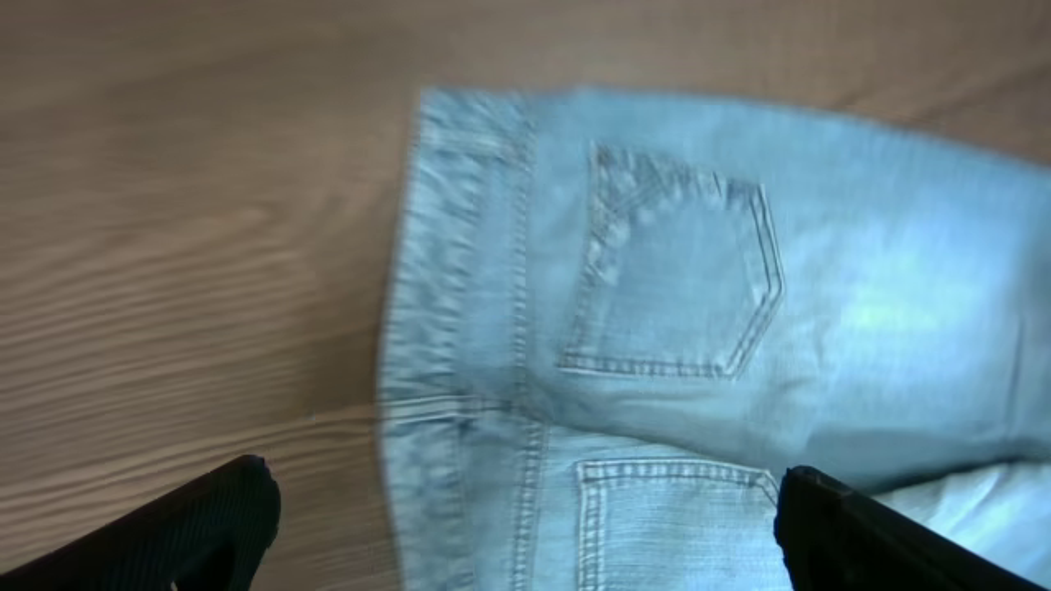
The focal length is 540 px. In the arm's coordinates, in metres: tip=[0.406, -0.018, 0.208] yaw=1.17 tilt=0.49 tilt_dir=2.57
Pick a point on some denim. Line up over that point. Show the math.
Denim: at (720, 284)
Going straight down, the gripper lands at: (491, 362)
Gap right in the picture: about 0.137 m
Gap up in the picture: about 0.047 m
Picture right, in the arm's axes = (cos(yaw), sin(yaw)) = (cos(1.17), sin(1.17)) = (0.390, 0.921)
Picture up, in the arm's axes = (-sin(yaw), cos(yaw)) = (-0.921, 0.390)
Move = gap right * picture right + gap up * picture up = 0.137 * (0.390, 0.921) + 0.047 * (-0.921, 0.390) = (0.010, 0.145) m
Target = tip + move = (0.406, -0.018) + (0.010, 0.145) = (0.416, 0.127) m
Distance to move = sqrt(0.010^2 + 0.145^2) = 0.145 m
Lined up to begin with (within 0.02 m)? 0.145 >= 0.02, so no
